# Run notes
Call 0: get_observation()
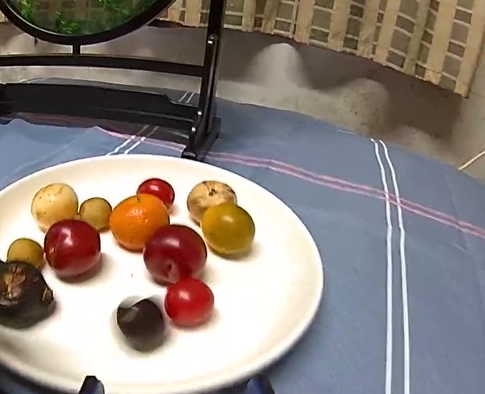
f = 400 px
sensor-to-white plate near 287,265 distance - 278 millimetres
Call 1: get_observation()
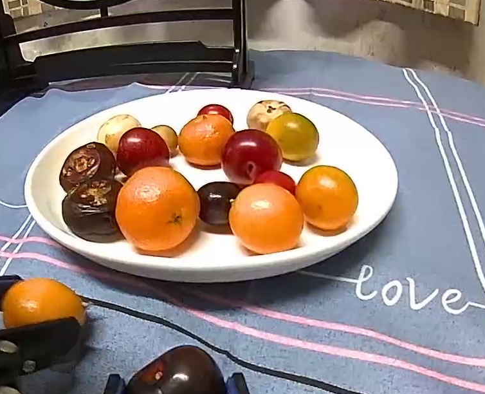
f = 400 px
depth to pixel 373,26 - 968 millimetres
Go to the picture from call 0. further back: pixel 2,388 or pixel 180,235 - Pixel 180,235
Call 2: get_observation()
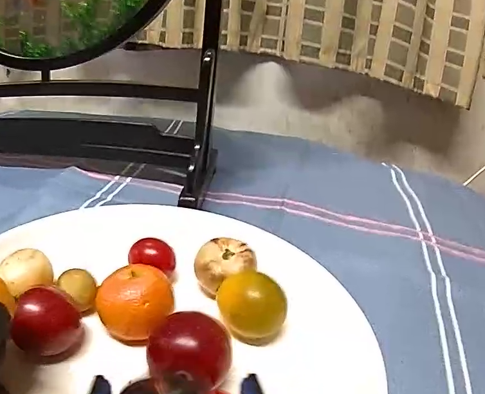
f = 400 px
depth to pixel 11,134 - 394 millimetres
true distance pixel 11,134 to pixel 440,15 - 852 millimetres
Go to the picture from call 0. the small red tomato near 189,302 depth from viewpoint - 221 millimetres
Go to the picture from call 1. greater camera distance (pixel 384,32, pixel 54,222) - Pixel 384,32
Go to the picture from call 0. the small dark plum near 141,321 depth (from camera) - 201 millimetres
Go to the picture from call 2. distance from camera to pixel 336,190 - 412 millimetres
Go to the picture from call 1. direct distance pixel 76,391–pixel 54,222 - 105 millimetres
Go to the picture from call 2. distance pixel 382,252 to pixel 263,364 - 161 millimetres
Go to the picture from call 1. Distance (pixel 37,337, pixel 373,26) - 1083 millimetres
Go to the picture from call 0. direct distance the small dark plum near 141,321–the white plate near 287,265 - 118 millimetres
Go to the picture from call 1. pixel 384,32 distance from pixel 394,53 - 63 millimetres
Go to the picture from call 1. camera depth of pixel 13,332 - 120 millimetres
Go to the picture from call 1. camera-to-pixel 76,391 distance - 147 millimetres
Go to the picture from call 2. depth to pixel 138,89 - 363 millimetres
